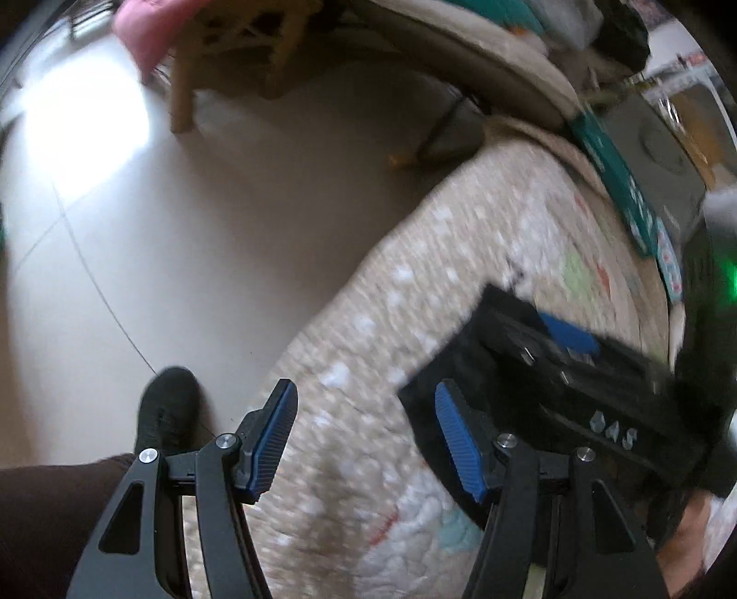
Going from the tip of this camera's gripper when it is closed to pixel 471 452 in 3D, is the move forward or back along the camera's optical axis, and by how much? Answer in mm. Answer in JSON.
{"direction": "back", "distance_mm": 61}

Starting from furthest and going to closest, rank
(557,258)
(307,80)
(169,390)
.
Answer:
(307,80)
(169,390)
(557,258)

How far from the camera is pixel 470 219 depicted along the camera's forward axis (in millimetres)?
241

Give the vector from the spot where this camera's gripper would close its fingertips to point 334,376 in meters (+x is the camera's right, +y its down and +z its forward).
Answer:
(-0.019, 0.005, 0.033)

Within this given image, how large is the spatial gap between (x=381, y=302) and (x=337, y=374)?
0.187 feet

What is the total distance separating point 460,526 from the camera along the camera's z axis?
135 mm

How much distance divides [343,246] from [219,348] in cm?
29.8

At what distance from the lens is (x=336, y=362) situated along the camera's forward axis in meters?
0.167

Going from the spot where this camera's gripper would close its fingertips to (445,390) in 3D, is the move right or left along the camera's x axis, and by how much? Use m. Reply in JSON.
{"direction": "right", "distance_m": 0.030}

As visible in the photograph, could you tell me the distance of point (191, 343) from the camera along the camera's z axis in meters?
0.383

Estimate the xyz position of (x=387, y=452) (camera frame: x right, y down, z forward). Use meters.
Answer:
(0.011, 0.079, 0.142)

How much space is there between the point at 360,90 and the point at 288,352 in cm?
89.2

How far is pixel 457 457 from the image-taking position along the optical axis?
7.9 centimetres

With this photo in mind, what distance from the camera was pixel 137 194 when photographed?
1.221 feet

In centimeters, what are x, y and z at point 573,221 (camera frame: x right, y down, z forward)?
(28.0, -11.9, 29.6)

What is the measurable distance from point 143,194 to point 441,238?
20.91 inches

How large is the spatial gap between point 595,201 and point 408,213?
432 millimetres

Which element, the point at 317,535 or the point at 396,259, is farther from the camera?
the point at 396,259

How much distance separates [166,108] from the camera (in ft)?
1.364

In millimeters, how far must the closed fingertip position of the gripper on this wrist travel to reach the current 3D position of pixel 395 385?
35

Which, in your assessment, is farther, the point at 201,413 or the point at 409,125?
the point at 409,125

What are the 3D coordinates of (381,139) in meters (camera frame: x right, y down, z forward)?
(0.038, -0.463, 0.672)

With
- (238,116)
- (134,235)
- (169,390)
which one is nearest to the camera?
(169,390)

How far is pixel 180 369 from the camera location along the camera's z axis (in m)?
0.347

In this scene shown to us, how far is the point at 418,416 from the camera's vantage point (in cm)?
14.9

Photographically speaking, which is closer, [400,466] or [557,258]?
[400,466]

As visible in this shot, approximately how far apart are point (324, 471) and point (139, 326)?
407 millimetres
